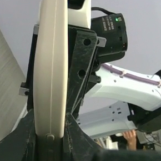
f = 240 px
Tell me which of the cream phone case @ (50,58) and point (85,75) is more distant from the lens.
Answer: point (85,75)
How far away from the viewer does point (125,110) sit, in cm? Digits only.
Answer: 56.6
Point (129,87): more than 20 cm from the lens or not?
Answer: yes
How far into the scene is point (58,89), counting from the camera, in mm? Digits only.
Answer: 93
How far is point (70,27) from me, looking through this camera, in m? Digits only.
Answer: 0.255
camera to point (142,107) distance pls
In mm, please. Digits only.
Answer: 512
